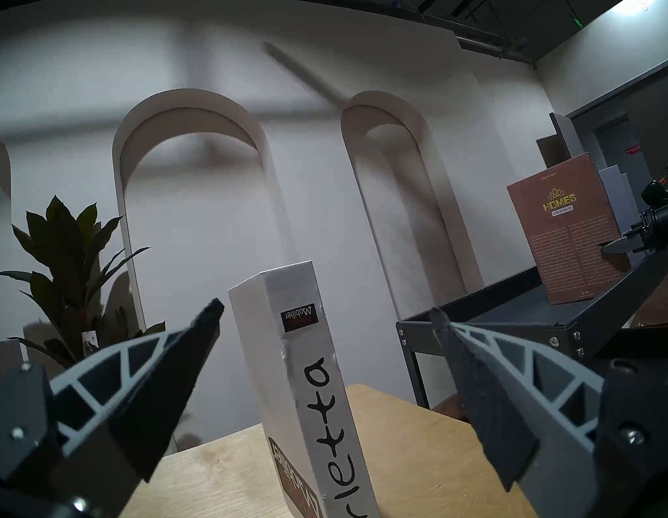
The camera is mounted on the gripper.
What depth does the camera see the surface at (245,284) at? About 27.6 centimeters from the camera.
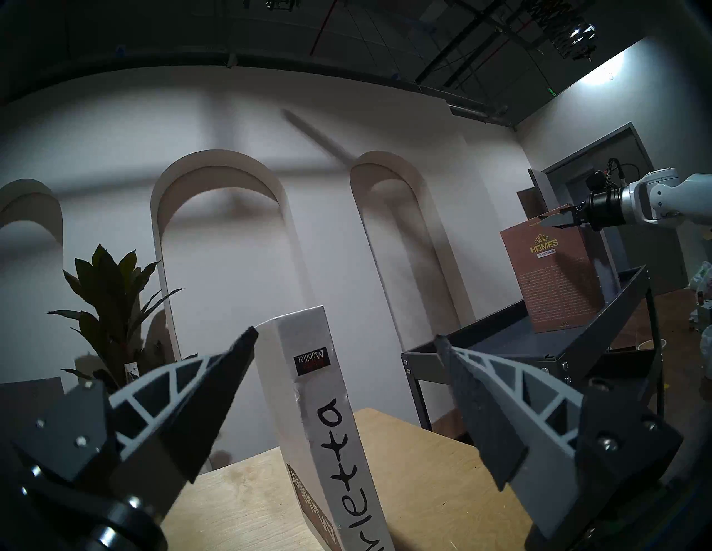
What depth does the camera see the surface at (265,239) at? About 179.5 centimeters from the camera.
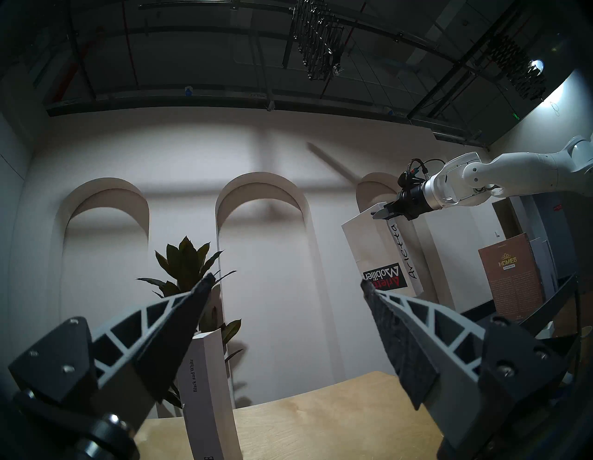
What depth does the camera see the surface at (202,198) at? About 176.4 centimeters from the camera.
